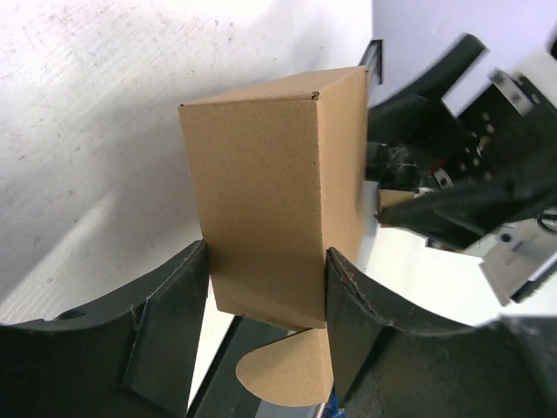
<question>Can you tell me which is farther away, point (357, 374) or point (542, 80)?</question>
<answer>Point (542, 80), I'd say.</answer>
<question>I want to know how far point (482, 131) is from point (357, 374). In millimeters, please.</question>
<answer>I'd say 256 millimeters.</answer>
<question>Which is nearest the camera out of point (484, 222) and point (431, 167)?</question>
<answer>Point (484, 222), by the look of it.</answer>
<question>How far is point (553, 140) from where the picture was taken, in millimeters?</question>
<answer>Somewhere near 219 millimeters.</answer>
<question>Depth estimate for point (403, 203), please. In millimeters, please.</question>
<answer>235 millimeters.</answer>
